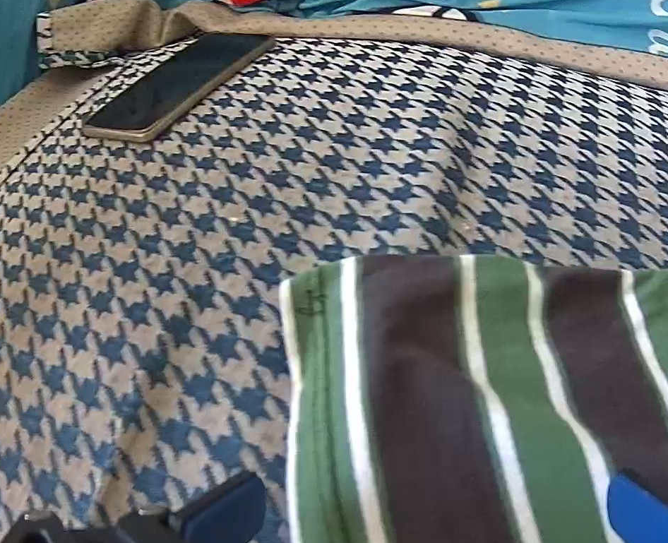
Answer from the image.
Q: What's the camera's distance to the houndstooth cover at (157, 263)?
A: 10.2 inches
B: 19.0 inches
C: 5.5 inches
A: A: 10.2 inches
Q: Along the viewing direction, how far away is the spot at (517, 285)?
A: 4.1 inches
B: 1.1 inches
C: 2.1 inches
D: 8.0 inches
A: D: 8.0 inches
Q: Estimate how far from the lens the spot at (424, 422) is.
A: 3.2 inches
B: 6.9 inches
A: B: 6.9 inches
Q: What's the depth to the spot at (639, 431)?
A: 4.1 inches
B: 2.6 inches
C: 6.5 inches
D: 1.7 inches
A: C: 6.5 inches
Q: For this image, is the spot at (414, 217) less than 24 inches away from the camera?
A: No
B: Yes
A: B: Yes
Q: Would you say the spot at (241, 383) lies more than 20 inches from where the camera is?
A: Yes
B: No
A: B: No
